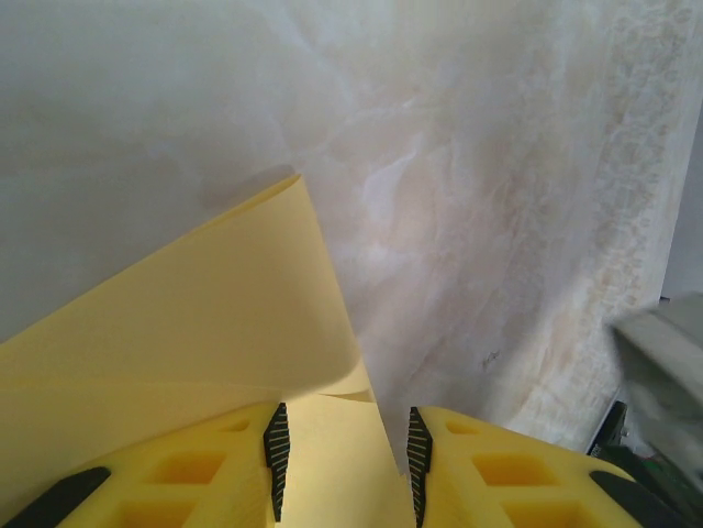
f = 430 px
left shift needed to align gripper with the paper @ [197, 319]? Yes
